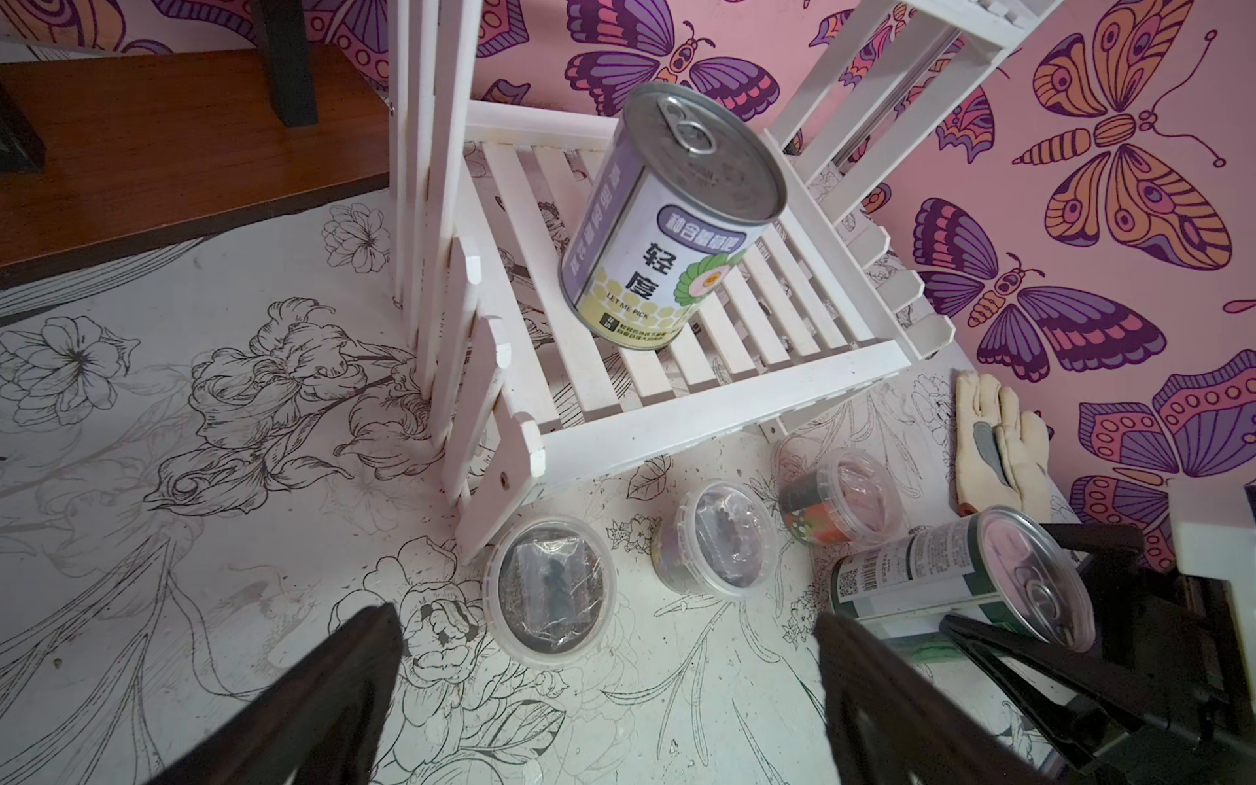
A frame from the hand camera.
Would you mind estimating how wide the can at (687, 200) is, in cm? 6.6cm
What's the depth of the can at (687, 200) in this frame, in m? 0.156m
